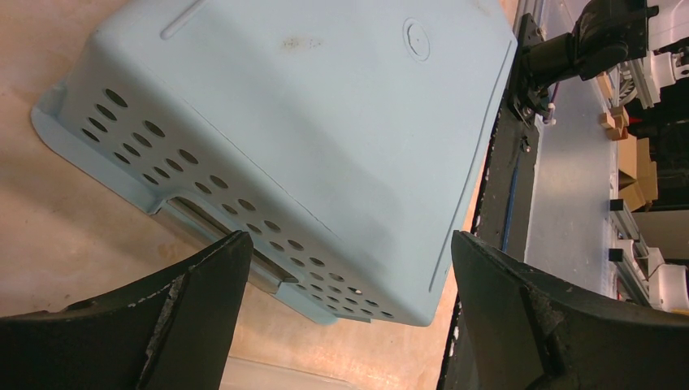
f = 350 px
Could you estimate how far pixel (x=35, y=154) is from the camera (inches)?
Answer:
5.9 in
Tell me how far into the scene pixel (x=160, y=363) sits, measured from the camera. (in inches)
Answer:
3.1 in
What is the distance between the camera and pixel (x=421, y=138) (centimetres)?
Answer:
18.6 cm
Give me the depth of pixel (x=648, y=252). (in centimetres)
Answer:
91.4 cm
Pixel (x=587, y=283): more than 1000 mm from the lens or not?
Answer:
Nope
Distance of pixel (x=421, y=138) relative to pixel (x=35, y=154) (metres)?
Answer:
0.178 m
